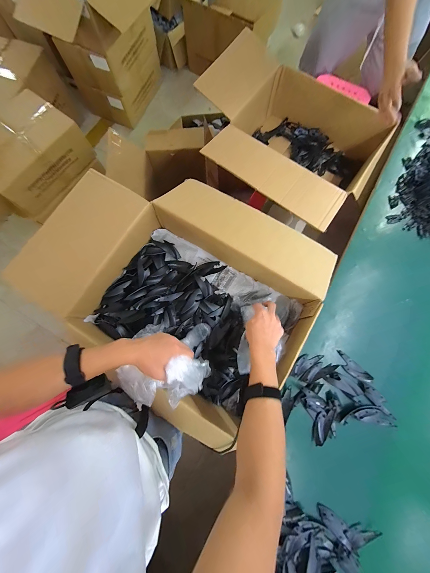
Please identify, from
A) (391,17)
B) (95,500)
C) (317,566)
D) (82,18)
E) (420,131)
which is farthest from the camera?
(82,18)

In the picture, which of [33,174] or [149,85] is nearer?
[33,174]

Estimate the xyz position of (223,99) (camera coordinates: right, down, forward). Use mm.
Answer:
(32, -690, 800)

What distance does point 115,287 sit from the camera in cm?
60.6

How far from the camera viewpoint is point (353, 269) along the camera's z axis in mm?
655

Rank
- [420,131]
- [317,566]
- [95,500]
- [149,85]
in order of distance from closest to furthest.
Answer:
[95,500], [317,566], [420,131], [149,85]

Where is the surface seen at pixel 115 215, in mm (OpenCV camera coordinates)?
(-296, -212, 644)

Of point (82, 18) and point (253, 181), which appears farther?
point (82, 18)

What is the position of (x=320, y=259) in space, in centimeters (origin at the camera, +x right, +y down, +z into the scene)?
(27.9, -7.2, 57.3)

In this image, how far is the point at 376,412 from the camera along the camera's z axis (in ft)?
1.782

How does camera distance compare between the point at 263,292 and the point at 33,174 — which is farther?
the point at 33,174

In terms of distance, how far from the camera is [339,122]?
3.054 ft

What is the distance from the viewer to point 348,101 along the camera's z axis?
868 millimetres

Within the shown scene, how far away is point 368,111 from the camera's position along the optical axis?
0.844 metres

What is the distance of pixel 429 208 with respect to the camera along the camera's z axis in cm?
65.5

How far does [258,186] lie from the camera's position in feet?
2.400

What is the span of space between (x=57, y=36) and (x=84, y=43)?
0.132m

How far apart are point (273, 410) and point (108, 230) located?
2.119ft

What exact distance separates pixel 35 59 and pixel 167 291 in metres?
1.639

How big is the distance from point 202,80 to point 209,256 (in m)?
0.647

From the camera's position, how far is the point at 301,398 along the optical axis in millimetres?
553

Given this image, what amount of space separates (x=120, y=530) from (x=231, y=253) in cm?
50.6

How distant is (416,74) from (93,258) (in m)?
1.058
